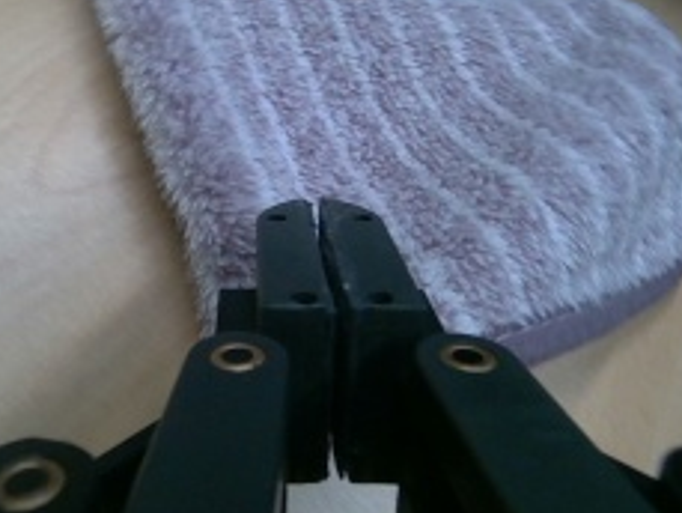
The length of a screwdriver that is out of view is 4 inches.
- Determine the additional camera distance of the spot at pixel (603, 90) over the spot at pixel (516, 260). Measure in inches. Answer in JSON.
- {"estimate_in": 2.0}
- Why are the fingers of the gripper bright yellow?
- The fingers of the gripper are black, not bright yellow.
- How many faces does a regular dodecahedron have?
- Twelve faces
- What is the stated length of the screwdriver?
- 4 inches
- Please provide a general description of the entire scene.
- A fuzzy, pale purple cloth with lighter stripes lies on a light wood-toned surface. In the foreground, the black jaws of a gripper are held together, with brass-coloured rings visible at their joints.
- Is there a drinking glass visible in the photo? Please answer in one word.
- No
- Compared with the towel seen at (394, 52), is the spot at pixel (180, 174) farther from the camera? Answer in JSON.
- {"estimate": false}
